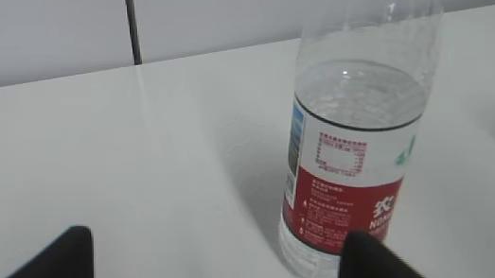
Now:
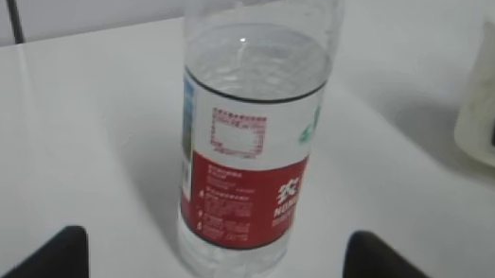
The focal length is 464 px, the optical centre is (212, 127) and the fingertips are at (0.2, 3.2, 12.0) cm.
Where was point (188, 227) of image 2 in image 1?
[290, 231]
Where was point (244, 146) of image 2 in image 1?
[346, 165]
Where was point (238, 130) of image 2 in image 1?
[341, 151]
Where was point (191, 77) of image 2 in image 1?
[301, 105]
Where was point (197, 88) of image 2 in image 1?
[306, 115]
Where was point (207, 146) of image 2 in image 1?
[313, 163]
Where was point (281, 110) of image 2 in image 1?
[380, 137]
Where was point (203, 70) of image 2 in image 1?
[310, 98]
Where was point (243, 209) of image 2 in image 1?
[342, 219]
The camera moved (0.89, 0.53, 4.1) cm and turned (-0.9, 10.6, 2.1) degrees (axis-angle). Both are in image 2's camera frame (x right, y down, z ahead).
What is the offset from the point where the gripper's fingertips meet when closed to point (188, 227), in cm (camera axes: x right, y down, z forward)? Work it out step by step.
In image 1: (290, 231)
Lens distortion: small
With the camera's turn undone = (290, 231) rotated by (0.9, -10.6, -2.1) degrees = (207, 221)
Parallax in x = 207 − 188 = 19 px
Pixels from centre = 207 − 212 = -5 px
Depth = (focal length × move right − pixels from centre × move ahead) ÷ parallax = (464 × 0.89 − (-5) × 4.1) ÷ 19 = (412.96 − (-20.5)) ÷ 19 = 433.46 ÷ 19 = 22.8 cm
Right of the camera = (x − centre x) × depth ÷ focal length = (188 − 212) × 22.8 ÷ 464 = -1.2 cm
Down from the camera = (y − centre y) × depth ÷ focal length = (227 − 127) × 22.8 ÷ 464 = 4.9 cm
Offset = (right, down, depth) − fingertips = (-1.2, 4.9, 22.8) − (0.2, 3.2, 12.0) = (-1.4, 1.7, 10.8) cm
Is that point where the fingertips would close? no
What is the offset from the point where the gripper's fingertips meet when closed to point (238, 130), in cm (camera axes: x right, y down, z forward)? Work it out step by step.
In image 1: (341, 151)
Lens distortion: small, but the shift is too small to rely on once the turn is undone
Depth by eye ≈ 18.1 cm
Right of the camera = (x − centre x) × depth ÷ focal length = (238 − 212) × 18.1 ÷ 464 = 1.0 cm
Down from the camera = (y − centre y) × depth ÷ focal length = (130 − 127) × 18.1 ÷ 464 = 0.1 cm
Offset = (right, down, depth) − fingertips = (1.0, 0.1, 18.1) − (0.2, 3.2, 12.0) = (0.8, -3.1, 6.1) cm
Is that point where the fingertips would close? no
